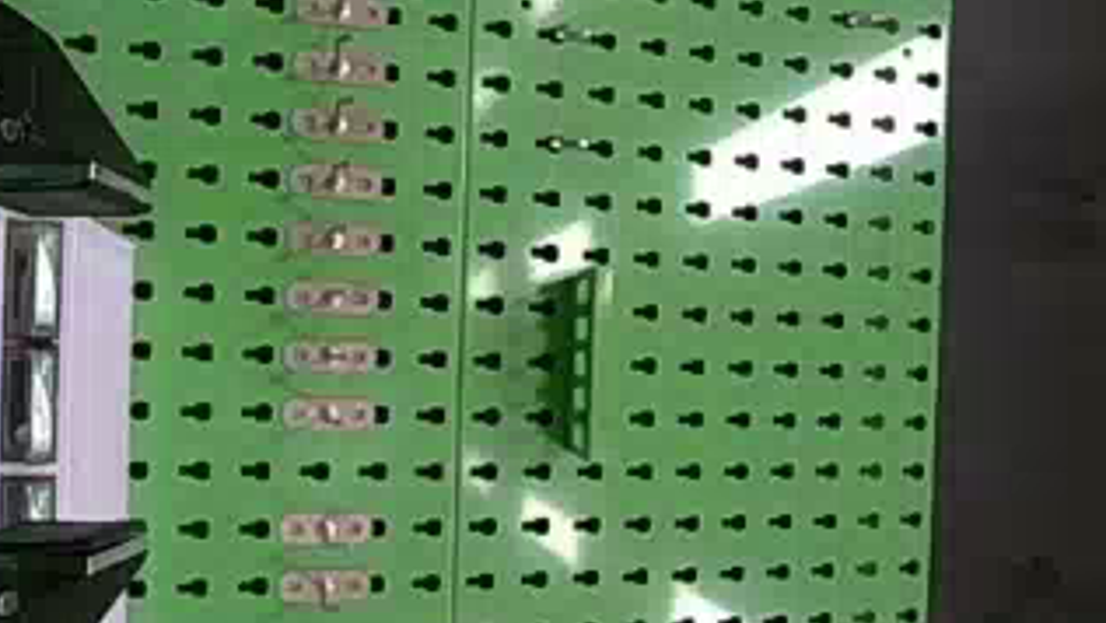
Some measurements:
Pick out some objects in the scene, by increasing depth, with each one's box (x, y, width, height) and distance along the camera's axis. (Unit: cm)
- metal pegboard hook: [312, 574, 28, 35]; 72.5 cm
- metal pegboard hook: [329, 32, 25, 48]; 72.6 cm
- metal pegboard hook: [539, 24, 77, 25]; 77.1 cm

